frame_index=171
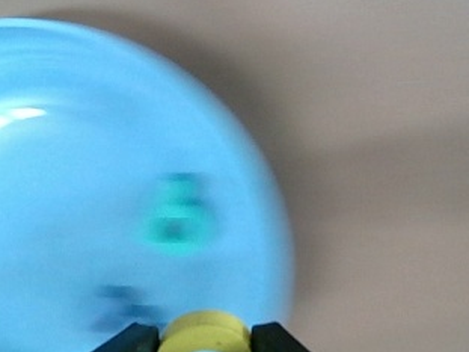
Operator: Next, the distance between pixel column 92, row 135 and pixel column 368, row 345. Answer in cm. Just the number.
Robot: 15.3
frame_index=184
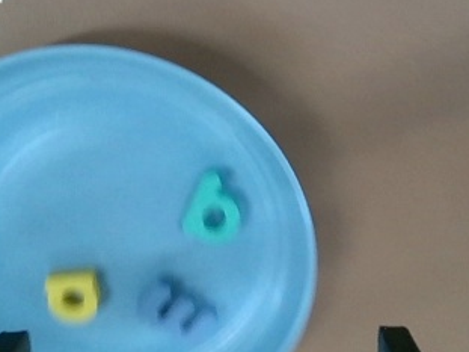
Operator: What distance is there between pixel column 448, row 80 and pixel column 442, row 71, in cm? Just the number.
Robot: 0.5
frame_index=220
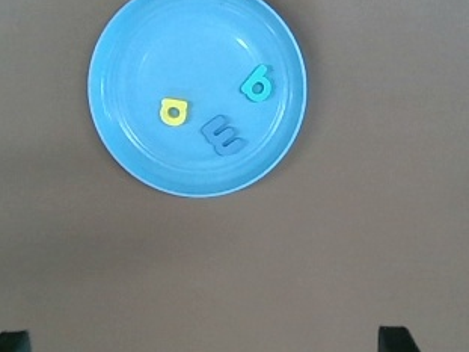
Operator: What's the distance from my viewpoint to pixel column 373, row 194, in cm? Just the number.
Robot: 56.9
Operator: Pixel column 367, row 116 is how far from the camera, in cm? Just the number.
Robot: 55.1
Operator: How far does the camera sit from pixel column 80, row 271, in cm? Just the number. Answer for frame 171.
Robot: 26.3
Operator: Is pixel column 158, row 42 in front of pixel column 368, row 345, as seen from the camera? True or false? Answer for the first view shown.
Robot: True.
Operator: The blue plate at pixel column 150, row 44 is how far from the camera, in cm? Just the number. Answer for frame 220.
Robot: 53.2
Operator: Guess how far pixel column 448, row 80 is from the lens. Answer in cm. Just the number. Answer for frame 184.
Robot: 26.0
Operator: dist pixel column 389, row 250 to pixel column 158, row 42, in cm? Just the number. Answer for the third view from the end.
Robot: 13.0
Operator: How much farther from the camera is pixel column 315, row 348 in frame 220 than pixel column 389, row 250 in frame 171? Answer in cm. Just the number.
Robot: 35.6
